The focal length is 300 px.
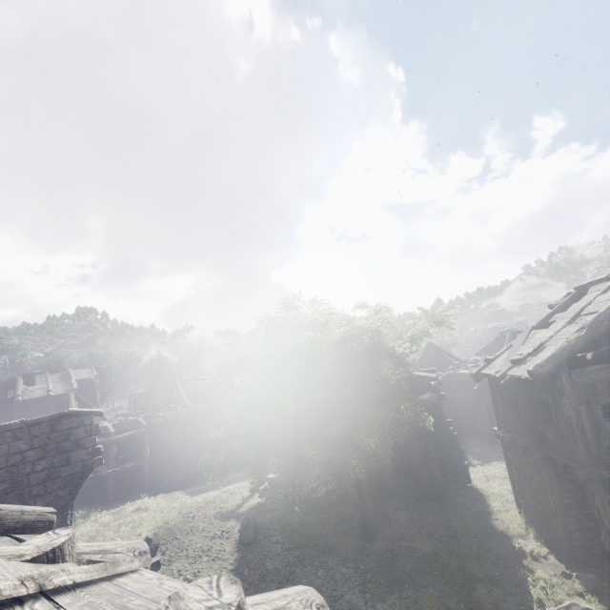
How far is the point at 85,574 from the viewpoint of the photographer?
8.08 feet

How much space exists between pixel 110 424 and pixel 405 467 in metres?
23.6

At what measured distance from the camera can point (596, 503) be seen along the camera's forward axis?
9.21 m

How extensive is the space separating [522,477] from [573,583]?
367cm

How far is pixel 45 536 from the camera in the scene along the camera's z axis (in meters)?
3.28

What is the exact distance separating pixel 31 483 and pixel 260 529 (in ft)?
32.8

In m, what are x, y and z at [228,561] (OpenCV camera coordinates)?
(-3.25, 10.87, 12.91)

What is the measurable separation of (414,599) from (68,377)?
139 ft

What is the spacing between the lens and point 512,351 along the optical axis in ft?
44.3

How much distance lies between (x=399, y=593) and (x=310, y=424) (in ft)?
19.9

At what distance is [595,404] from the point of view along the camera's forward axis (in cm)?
965

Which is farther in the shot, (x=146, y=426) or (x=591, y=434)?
(x=146, y=426)

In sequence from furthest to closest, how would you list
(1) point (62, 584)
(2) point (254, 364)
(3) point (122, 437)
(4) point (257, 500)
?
(2) point (254, 364)
(3) point (122, 437)
(4) point (257, 500)
(1) point (62, 584)

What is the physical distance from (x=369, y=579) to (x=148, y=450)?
2040cm

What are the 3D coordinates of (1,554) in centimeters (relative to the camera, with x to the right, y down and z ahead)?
(-282, 232, 284)

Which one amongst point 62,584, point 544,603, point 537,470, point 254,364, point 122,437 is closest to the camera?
point 62,584

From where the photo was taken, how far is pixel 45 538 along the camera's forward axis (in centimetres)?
321

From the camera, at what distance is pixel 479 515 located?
1450 cm

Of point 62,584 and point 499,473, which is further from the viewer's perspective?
point 499,473

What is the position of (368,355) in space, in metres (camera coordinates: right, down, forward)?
(2.62, 2.07, 12.59)

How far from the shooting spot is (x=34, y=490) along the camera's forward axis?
36.1ft

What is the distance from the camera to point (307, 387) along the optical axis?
40.7 feet

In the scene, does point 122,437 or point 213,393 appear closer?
point 122,437
